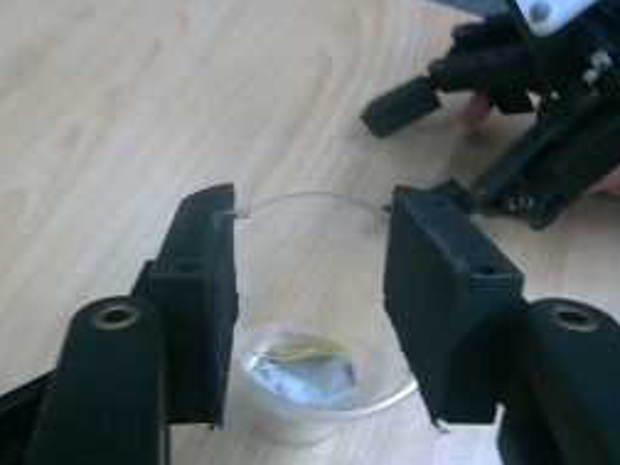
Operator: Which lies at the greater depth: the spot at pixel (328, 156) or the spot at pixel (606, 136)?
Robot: The spot at pixel (328, 156)
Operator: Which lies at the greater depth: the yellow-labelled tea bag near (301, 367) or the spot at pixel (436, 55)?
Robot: The spot at pixel (436, 55)
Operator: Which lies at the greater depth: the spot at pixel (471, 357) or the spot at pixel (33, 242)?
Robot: The spot at pixel (33, 242)
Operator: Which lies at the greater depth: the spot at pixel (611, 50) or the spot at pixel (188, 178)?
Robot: The spot at pixel (188, 178)
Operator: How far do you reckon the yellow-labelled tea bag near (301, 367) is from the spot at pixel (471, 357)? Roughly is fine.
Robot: 0.16 m
